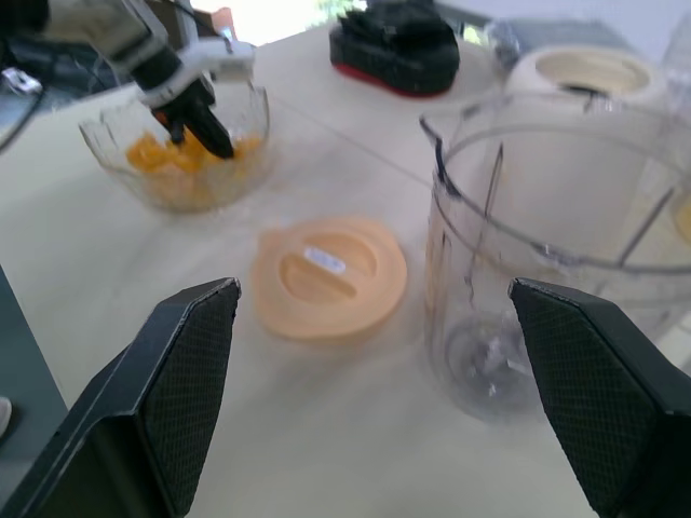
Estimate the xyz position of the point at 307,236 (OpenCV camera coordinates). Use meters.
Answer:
(-0.032, -0.019, 0.364)

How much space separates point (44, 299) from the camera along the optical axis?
34.9cm

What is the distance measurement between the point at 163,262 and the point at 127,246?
0.146 ft

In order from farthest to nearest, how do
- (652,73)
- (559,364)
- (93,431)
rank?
(652,73) → (559,364) → (93,431)

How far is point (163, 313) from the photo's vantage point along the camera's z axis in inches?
2.84

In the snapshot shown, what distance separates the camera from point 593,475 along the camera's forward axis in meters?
0.069

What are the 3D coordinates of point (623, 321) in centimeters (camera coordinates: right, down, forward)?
(4.7, 1.0, 7.0)

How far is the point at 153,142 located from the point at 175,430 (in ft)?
1.508

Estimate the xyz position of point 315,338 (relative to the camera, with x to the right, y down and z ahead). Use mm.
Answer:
(-20, 57, 306)

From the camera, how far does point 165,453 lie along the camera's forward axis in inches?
2.40

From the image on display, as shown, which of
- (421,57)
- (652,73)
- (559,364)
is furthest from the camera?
(421,57)

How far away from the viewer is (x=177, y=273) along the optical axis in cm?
36.5

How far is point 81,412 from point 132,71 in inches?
14.70

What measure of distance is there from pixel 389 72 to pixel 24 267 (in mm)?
497

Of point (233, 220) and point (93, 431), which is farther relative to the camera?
point (233, 220)

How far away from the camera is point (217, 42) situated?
1.274ft

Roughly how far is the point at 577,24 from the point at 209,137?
0.555 metres

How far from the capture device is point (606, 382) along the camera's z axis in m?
0.065

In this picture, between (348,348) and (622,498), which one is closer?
(622,498)

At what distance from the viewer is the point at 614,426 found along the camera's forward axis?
0.063 m

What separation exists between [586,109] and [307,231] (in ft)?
0.738

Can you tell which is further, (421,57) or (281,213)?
(421,57)

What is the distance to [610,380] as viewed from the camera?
6.5cm
